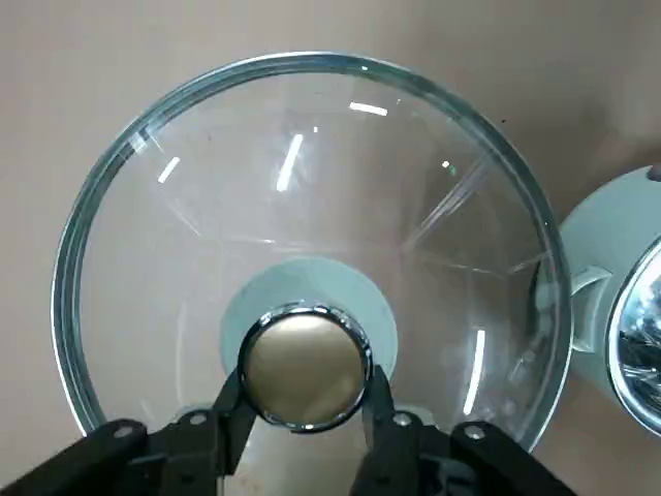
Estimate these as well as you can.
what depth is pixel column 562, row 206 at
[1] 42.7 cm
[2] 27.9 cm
1
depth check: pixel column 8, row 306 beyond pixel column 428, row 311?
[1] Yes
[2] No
1
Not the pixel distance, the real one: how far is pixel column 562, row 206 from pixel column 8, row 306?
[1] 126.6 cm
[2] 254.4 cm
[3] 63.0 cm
3
